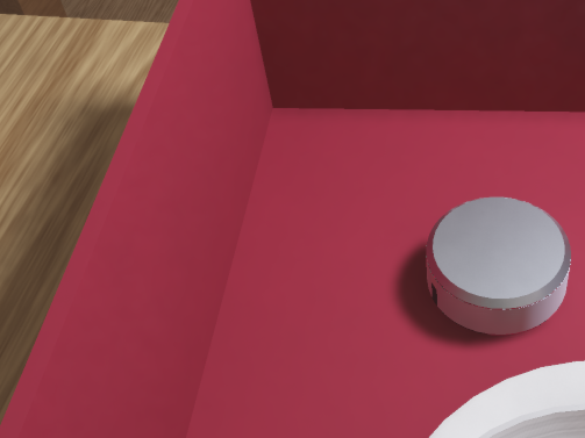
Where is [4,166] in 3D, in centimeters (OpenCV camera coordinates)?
(-21.6, -3.9, 66.7)

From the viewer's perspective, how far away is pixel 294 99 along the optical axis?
2.148 ft

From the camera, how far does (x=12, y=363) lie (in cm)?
54.7

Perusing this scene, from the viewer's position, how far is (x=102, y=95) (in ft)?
2.321

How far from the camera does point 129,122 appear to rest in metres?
0.418

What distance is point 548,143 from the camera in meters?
0.601

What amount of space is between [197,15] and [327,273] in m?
0.179

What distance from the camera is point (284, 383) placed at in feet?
1.656

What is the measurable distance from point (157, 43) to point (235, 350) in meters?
0.327

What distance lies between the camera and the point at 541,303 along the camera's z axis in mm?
483

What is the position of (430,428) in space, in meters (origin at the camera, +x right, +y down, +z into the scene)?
(0.076, 0.115, 0.473)

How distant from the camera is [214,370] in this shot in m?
0.518

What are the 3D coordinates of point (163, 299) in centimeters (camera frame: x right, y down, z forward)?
(-6.6, 4.1, 45.0)

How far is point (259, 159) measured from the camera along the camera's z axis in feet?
2.067

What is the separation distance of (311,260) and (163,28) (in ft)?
0.988
